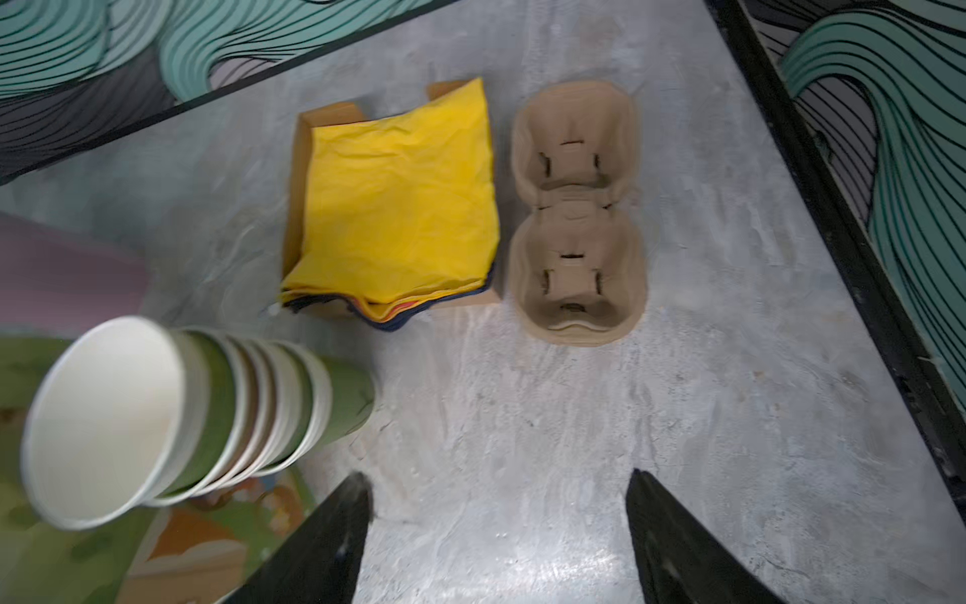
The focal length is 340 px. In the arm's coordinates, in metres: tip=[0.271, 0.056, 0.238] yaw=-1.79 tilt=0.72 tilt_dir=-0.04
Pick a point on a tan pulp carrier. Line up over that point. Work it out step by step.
Tan pulp carrier: at (575, 214)
Where the gripper would land: (533, 421)
Error right in the picture ≈ 0.043 m
Error up in the picture ≈ 0.165 m
Picture right, in the arm's axes = (cos(yaw), sin(yaw)) = (cos(-1.79), sin(-1.79)) = (-0.217, -0.976)
Picture up, in the arm's axes = (-sin(yaw), cos(yaw)) = (0.976, -0.217)
Move = error right × picture right + error up × picture up = 0.043 × (-0.217, -0.976) + 0.165 × (0.976, -0.217) = (0.152, -0.078) m
Goal = tip + move = (0.271, 0.056) + (0.152, -0.078) = (0.423, -0.022) m
Length of the move = √(0.152² + (-0.078)²) = 0.171 m
Already lined up (within 0.02 m)? 0.171 ≥ 0.02, so no
